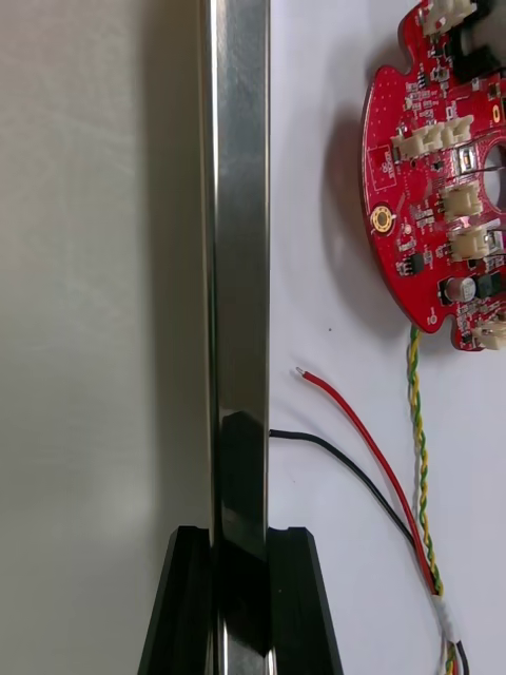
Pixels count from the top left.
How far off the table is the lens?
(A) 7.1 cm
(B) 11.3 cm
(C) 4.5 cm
B
